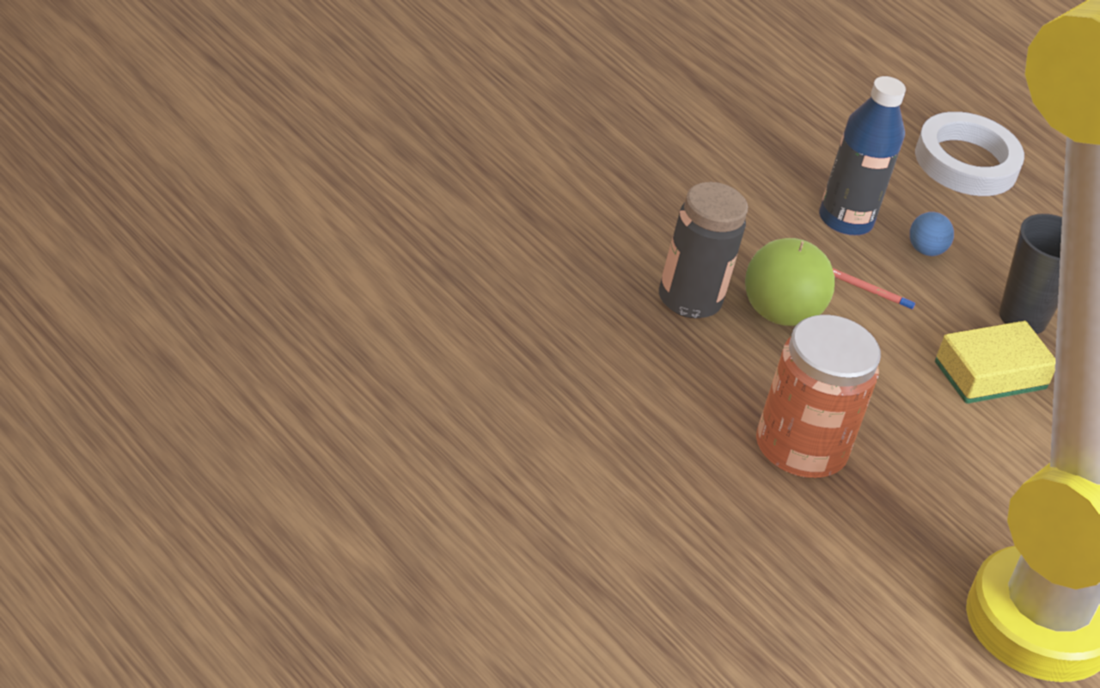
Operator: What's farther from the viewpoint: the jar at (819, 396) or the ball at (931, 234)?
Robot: The ball.
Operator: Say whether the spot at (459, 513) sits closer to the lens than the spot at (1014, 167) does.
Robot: Yep.
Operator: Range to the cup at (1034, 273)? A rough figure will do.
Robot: ~2.2 m.
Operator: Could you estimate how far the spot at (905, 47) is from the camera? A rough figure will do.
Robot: ~2.6 m.
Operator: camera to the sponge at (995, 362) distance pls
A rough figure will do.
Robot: ~2.2 m.
